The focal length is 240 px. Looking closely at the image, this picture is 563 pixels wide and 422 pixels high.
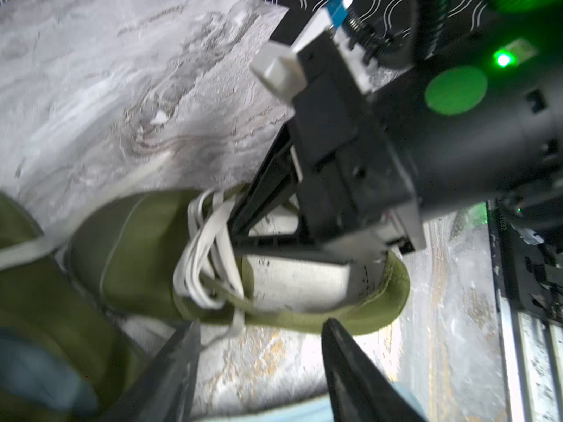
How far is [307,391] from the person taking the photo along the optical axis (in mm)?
194

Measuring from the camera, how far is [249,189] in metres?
0.140

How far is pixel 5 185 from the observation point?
8.08 inches

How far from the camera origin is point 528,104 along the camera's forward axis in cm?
7.4

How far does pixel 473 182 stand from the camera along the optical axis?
0.084 meters

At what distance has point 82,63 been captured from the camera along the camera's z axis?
10.84 inches

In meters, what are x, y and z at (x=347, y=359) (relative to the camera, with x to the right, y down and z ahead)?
(0.020, 0.042, 0.075)

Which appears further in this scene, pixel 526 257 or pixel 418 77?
pixel 526 257

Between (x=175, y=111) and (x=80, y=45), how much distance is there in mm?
169

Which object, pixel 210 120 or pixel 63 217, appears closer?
pixel 63 217

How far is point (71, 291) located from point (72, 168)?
0.450 feet

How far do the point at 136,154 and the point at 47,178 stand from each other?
84 millimetres

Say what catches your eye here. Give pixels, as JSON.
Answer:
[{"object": "olive shoe", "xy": [134, 251]}]

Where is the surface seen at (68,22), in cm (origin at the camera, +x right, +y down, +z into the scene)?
(-30.1, -24.9, 29.8)

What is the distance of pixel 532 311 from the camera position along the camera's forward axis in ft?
0.799

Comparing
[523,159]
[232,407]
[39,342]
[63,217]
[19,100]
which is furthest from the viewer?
[19,100]

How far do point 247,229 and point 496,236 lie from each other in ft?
0.947

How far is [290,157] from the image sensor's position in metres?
0.125
